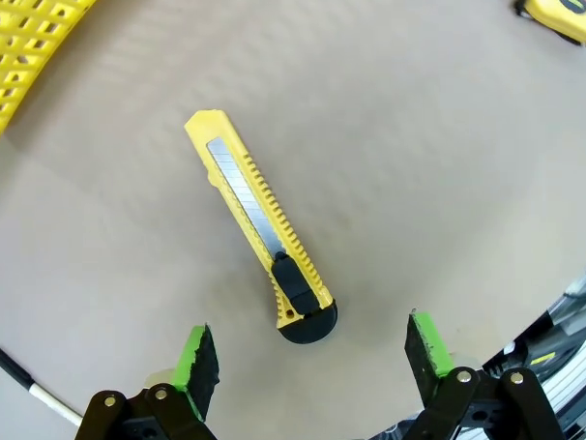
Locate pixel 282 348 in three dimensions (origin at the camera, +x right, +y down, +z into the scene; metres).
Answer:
(-0.007, 0.083, 0.215)

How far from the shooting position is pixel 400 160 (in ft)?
0.602

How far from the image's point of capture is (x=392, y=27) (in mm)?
165

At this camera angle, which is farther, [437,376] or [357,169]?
[357,169]

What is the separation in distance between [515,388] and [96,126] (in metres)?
0.233

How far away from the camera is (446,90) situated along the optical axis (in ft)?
0.566

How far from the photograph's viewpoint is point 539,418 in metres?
0.065

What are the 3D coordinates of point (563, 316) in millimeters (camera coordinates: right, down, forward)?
(357, 128, 351)

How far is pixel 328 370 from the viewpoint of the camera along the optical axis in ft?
0.720

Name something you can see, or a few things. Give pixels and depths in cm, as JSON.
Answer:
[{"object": "yellow-and-black utility knife", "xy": [266, 247], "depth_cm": 18.9}]

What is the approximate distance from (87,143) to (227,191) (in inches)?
3.75

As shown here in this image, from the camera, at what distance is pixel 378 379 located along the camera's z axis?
221 mm

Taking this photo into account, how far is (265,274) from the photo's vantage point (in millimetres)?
201

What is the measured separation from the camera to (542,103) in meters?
0.171

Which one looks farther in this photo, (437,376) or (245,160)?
(245,160)

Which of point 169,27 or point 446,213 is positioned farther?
point 446,213

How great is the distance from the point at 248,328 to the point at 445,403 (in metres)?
0.149

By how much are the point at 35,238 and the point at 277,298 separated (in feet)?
0.577
